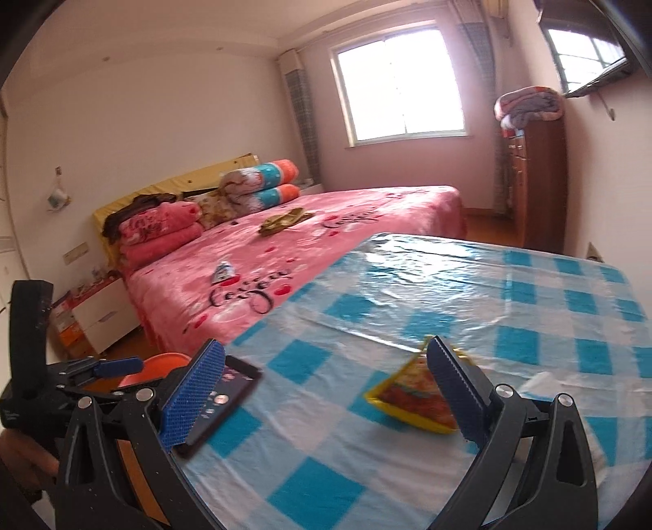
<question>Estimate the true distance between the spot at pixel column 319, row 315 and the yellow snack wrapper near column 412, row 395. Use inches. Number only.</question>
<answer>7.4</answer>
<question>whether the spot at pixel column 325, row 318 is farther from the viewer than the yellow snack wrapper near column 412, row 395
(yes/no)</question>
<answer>yes</answer>
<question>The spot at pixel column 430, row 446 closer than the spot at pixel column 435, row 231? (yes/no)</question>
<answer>yes</answer>
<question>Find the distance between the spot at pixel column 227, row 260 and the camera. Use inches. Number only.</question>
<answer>42.0</answer>
